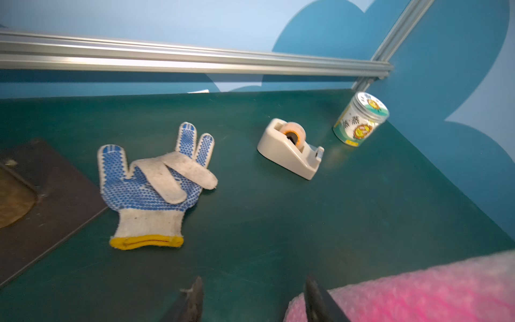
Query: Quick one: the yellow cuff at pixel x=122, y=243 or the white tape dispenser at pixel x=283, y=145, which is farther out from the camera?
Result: the white tape dispenser
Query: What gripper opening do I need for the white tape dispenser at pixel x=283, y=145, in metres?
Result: approximately 0.069 metres
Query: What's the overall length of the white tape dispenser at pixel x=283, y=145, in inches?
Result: approximately 4.1 inches
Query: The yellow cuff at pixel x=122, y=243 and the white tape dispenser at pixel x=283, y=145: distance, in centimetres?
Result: approximately 24.1 centimetres
